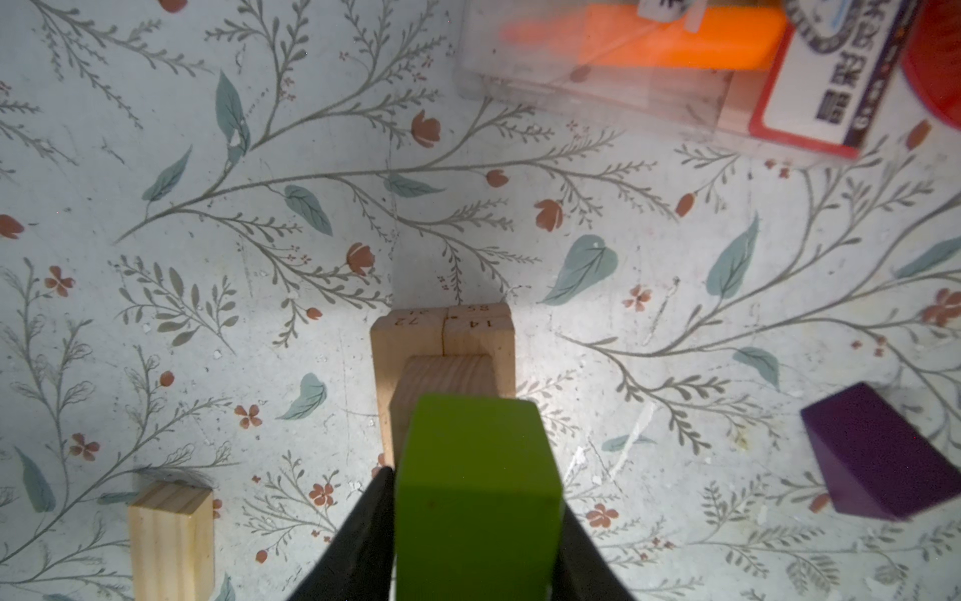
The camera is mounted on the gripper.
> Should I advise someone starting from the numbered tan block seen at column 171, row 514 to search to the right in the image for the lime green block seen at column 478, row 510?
Yes.
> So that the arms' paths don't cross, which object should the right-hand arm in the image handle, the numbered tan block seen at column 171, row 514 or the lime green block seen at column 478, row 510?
The lime green block.
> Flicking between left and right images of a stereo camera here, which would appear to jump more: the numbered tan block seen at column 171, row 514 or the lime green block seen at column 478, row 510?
The lime green block.
